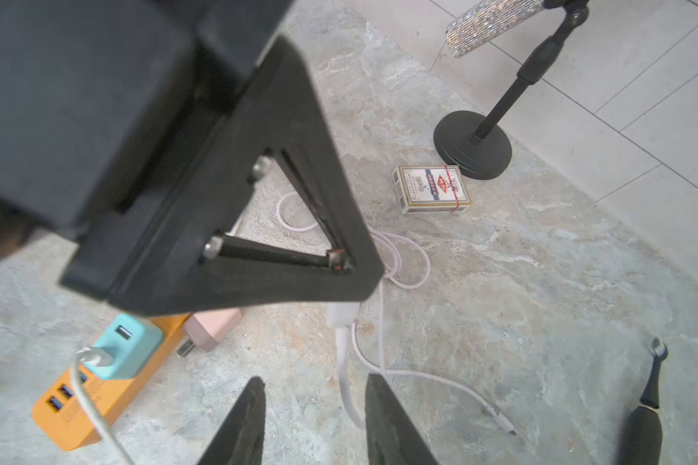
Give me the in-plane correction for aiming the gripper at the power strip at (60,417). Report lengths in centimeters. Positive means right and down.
-19.9, 13.8
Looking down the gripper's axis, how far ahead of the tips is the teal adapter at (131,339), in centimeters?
9.2
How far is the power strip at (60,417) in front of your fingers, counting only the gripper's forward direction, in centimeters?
7.3
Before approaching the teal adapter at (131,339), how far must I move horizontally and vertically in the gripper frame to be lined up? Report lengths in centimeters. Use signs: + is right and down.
-13.7, 7.9
